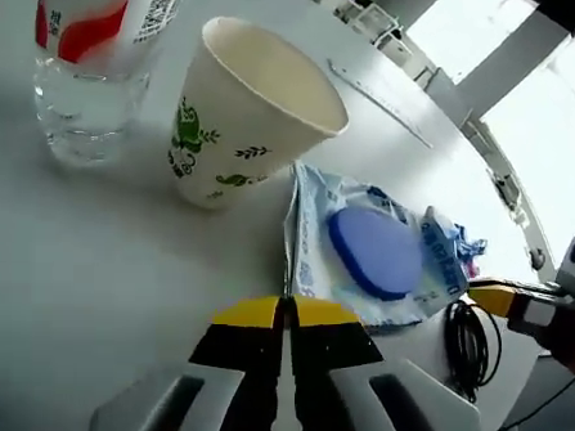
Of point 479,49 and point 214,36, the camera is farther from point 479,49.
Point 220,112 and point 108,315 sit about 0.094 meters from each other.
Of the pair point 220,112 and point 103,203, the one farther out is point 103,203.
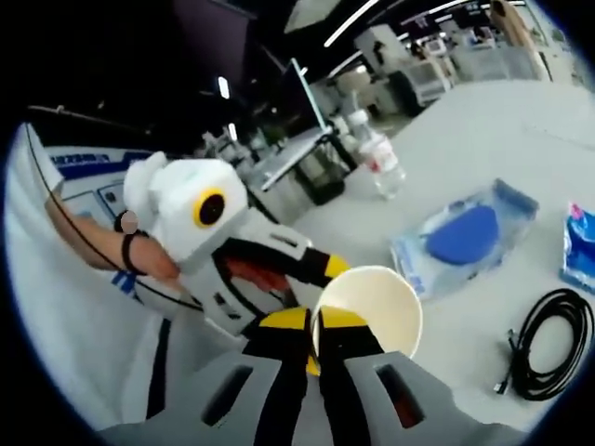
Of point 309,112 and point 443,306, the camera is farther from point 309,112.
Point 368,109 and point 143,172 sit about 4.445 meters from each other.
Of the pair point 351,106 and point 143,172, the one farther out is point 351,106.
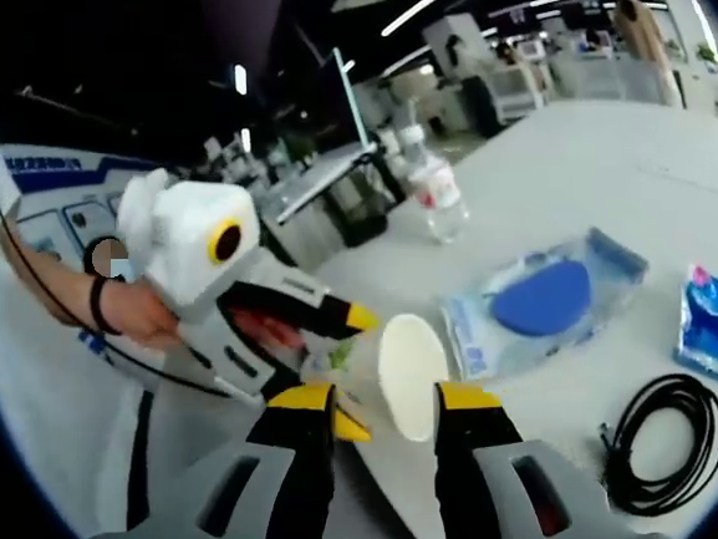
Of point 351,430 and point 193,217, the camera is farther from point 351,430.
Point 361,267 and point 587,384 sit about 0.380 meters from each other.
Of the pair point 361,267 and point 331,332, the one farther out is point 361,267.
